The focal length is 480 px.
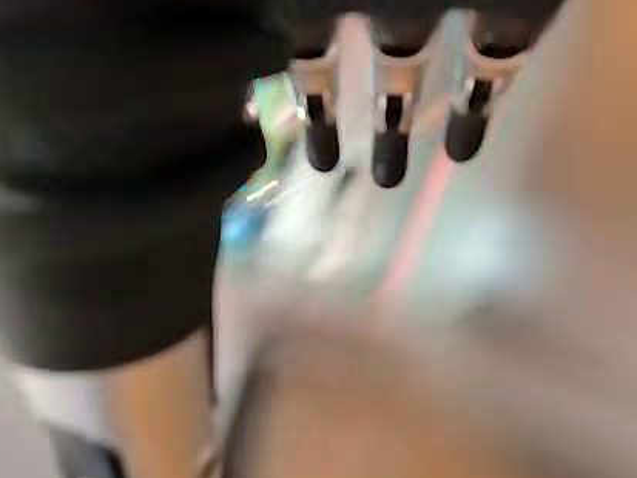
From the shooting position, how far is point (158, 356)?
8.0 cm

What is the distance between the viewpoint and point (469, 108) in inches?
6.80

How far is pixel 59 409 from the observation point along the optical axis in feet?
0.253

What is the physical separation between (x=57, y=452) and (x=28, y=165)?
56 mm

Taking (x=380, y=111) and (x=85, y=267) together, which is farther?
(x=380, y=111)

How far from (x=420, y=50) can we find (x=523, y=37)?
0.031 m

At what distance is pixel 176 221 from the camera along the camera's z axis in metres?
0.068

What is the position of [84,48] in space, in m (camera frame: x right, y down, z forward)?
(-0.023, -0.019, 0.051)

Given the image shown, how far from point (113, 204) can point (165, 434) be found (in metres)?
0.046

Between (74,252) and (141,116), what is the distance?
1.9 centimetres

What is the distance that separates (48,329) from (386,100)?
0.139 metres

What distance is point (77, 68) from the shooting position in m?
0.051

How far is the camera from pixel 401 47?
150mm

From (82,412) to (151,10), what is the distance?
2.40 inches

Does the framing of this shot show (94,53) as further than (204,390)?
No

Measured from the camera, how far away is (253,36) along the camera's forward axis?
0.061 m

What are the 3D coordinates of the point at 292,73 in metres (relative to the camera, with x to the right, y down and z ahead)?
(-0.009, -0.056, 0.173)

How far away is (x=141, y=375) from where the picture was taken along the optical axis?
7.9 cm

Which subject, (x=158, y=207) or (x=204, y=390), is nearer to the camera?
(x=158, y=207)

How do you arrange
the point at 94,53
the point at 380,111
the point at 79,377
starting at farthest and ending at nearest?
1. the point at 380,111
2. the point at 79,377
3. the point at 94,53

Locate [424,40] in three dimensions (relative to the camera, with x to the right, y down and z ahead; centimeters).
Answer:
(3.1, -5.6, 14.6)

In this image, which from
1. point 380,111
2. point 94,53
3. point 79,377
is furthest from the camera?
point 380,111

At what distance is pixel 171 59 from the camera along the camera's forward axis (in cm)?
5.6
